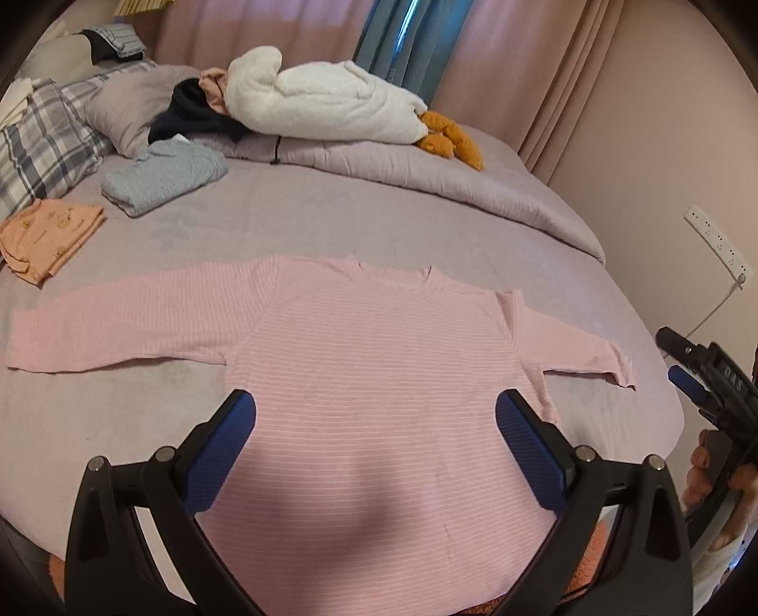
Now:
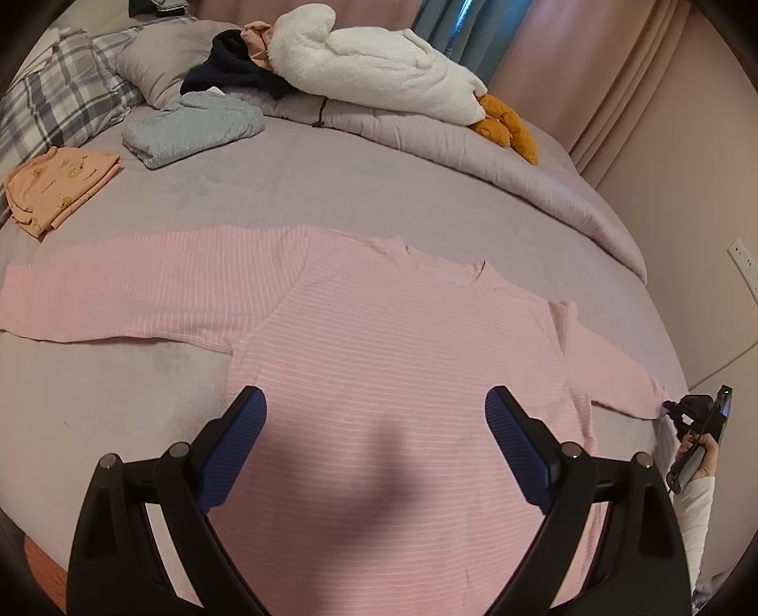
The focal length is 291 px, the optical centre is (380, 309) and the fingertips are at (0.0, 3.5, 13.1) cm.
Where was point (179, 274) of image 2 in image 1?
[174, 305]
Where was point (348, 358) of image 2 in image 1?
[319, 357]
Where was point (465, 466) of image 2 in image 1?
[426, 434]
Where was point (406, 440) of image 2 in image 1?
[372, 416]
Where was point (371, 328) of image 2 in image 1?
[336, 332]
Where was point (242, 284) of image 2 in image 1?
[227, 308]
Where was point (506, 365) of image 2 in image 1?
[458, 350]
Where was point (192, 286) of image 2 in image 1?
[186, 314]
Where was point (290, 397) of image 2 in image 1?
[274, 392]
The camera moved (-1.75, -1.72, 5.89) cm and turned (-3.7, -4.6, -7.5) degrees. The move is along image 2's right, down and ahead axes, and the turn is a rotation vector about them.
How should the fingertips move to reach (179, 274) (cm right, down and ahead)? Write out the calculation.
Match in image 1: (174, 305)
Lens distortion: too large to triangulate
Estimated depth ≈ 22.5 cm
Right of the camera ≈ -18.9 cm
Down from the camera ≈ -3.3 cm
From the fingertips = (right, down, depth) − fingertips = (-18.9, -3.3, 22.5) − (0.0, 3.5, 13.1) = (-18.9, -6.8, 9.4) cm
Would the fingertips close on that exact spot? no
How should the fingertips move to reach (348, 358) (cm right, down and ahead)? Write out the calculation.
Match in image 1: (319, 357)
Lens distortion: small
Corrected for the turn = (319, 357) rotated by (3.7, 4.6, 7.5) degrees = (339, 331)
Disparity in y = 331 − 358 = -27 px
Pixels from centre = 331 − 309 = 22 px
Depth = (focal length × move down − pixels from centre × move ahead) ÷ disparity = (291 × (-1.72) − 22 × 5.89) ÷ (-27) = (-500.52 − 129.58) ÷ (-27) = -630.1 ÷ (-27) = 23.3 cm
Right of the camera ≈ -2.6 cm
Down from the camera ≈ 4.1 cm
From the fingertips = (right, down, depth) − fingertips = (-2.6, 4.1, 23.3) − (0.0, 3.5, 13.1) = (-2.6, 0.6, 10.2) cm
Would the fingertips close on that exact spot? no
